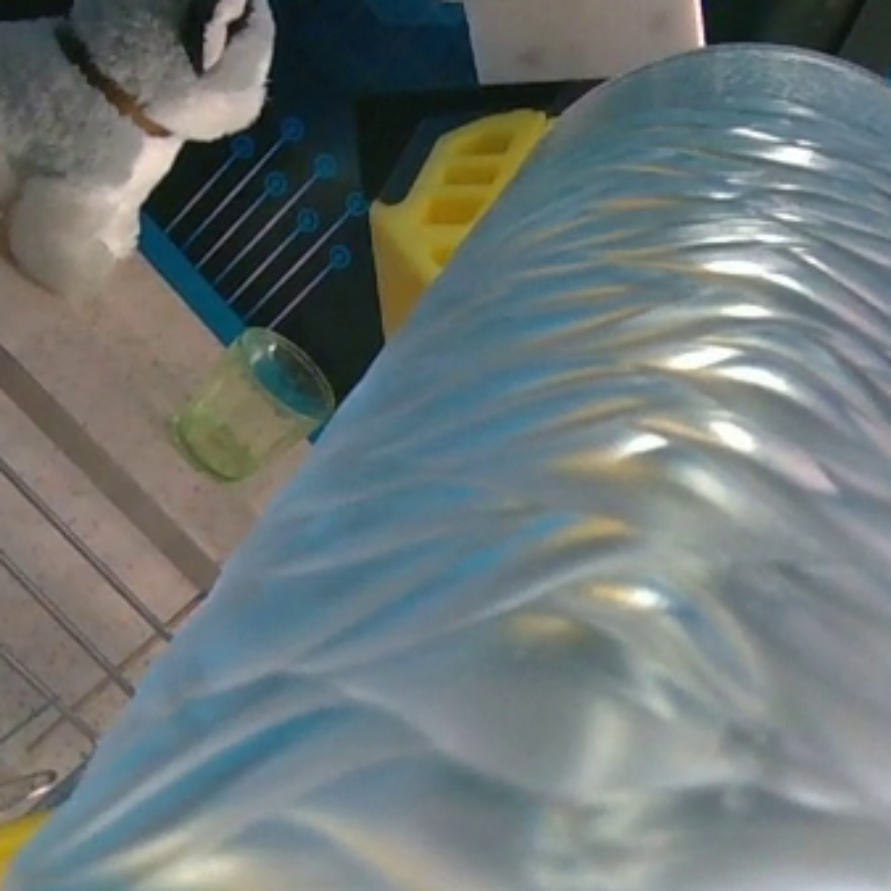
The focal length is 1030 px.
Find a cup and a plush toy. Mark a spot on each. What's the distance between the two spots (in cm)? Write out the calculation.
Cup: pixel (262, 396), depth ≈ 62.2 cm
Plush toy: pixel (40, 125), depth ≈ 57.6 cm
Gap in the image plane ≈ 18.8 cm
Depth gap = 62.2 - 57.6 = 4.6 cm
Straight-line distance = √(gap in the image plane² + depth gap²) = √(18.8² + 4.6²) = 19.4 cm
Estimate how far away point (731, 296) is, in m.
0.10
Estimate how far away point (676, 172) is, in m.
0.12
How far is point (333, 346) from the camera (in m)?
0.81
